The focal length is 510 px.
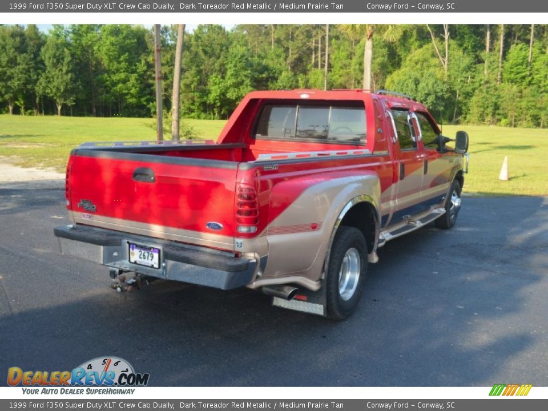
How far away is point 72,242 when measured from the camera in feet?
14.1

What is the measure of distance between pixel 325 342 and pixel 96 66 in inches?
3279

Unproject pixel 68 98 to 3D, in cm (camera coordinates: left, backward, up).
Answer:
(2878, -7181, 1501)

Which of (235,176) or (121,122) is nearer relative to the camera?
(235,176)

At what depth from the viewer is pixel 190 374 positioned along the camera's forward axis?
11.5 ft

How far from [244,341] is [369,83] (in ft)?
48.9

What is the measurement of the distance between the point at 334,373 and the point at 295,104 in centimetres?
352

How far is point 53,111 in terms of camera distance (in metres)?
75.5

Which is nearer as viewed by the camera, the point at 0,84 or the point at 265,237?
the point at 265,237

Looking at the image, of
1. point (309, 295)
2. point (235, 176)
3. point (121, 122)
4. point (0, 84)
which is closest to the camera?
point (235, 176)

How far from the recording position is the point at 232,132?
250 inches

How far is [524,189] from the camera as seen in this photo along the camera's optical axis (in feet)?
42.2

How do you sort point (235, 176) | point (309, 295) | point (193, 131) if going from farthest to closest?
1. point (193, 131)
2. point (309, 295)
3. point (235, 176)

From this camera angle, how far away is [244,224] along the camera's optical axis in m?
3.54

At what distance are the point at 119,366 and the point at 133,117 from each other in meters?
75.9

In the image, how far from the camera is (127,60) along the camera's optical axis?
78.8 metres

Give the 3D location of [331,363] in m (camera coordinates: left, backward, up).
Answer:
(-0.42, -3.74, -1.15)

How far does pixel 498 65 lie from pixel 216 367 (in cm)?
7352

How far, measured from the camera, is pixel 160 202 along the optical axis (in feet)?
12.7

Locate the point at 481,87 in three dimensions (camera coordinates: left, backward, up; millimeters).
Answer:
(-25647, -63281, 14570)

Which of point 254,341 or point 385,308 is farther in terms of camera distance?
point 385,308

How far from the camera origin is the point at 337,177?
4359 mm

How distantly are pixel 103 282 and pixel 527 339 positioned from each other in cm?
403
